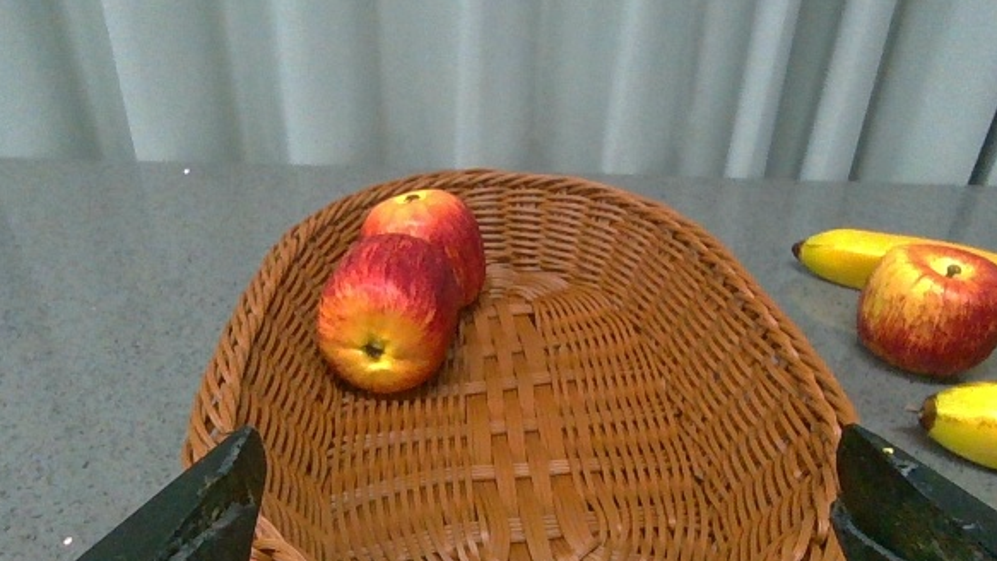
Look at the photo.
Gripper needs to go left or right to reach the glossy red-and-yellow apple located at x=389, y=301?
From what I can see, left.
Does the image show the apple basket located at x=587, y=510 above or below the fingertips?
The apple basket located at x=587, y=510 appears below the fingertips in the image.
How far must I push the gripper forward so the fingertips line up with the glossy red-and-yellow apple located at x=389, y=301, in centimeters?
I'd say 18 centimeters.
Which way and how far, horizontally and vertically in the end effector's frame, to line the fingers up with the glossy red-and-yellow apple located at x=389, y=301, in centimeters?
In the gripper's frame, pointing the fingers straight at the glossy red-and-yellow apple located at x=389, y=301 calls for a shift of 5 centimeters to the left and 8 centimeters down.
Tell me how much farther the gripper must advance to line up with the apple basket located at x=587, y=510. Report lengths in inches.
Close to 5 inches.
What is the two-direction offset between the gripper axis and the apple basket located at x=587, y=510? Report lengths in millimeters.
In the gripper frame, pointing the fingers straight at the apple basket located at x=587, y=510 calls for a shift of 35 millimeters to the right and 143 millimeters down.
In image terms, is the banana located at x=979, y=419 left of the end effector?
no
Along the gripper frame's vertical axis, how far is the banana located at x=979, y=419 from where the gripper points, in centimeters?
In the gripper frame, the vertical correction needed to align with the banana located at x=979, y=419 is 13 centimeters down.
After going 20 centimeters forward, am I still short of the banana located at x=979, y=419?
no
